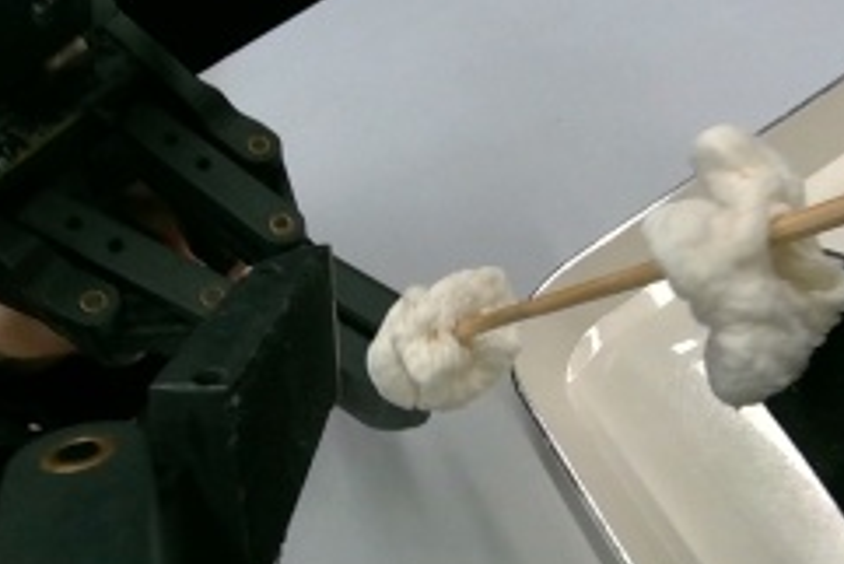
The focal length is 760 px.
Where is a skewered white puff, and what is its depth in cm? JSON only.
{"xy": [432, 369], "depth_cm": 12.7}
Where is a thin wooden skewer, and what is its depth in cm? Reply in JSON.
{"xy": [838, 211], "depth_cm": 7.3}
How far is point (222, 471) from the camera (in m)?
0.068
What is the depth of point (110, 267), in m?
0.153
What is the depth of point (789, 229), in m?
0.075
